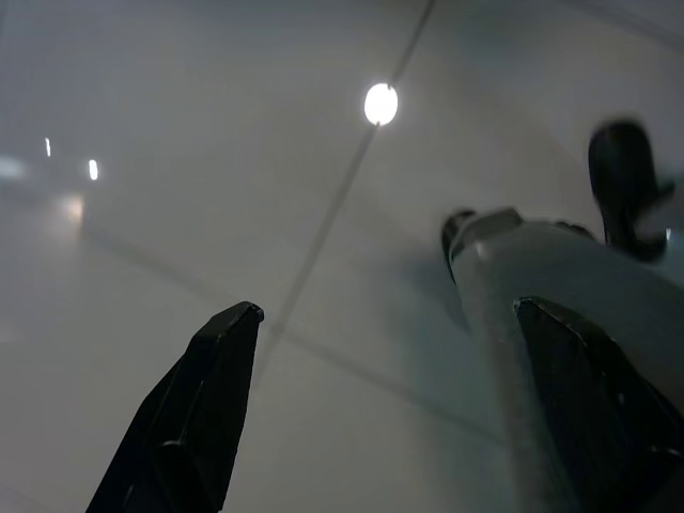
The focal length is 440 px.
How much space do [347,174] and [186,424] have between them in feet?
1.826

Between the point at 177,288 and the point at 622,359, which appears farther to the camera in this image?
the point at 177,288

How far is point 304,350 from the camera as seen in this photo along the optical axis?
2.151ft

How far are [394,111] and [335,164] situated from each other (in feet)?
0.352

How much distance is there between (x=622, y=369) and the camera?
0.256ft

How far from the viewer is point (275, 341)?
25.79 inches

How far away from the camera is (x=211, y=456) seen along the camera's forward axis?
0.253ft

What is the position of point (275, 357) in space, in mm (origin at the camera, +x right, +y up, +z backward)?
(-107, -154, -658)

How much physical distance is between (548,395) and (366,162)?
1.745ft

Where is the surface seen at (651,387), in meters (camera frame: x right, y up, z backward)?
(0.053, -0.023, -0.075)

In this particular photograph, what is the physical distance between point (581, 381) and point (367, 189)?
0.539 metres

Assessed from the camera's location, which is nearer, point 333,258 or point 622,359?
point 622,359

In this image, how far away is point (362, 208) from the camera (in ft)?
2.013

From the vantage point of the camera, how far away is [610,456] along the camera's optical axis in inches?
2.84

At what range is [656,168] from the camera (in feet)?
1.855

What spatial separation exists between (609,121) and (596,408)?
61.0 cm

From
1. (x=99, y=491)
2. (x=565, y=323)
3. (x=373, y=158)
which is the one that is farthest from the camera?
(x=373, y=158)

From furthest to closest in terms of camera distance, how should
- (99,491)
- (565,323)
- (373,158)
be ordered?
1. (373,158)
2. (565,323)
3. (99,491)

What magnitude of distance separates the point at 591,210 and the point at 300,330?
0.440m

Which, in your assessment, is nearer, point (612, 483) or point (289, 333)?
point (612, 483)

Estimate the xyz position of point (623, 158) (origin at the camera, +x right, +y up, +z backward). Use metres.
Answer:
(0.347, 0.121, -0.542)

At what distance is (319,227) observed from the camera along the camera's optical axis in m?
0.624

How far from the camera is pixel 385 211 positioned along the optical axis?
61.2 cm
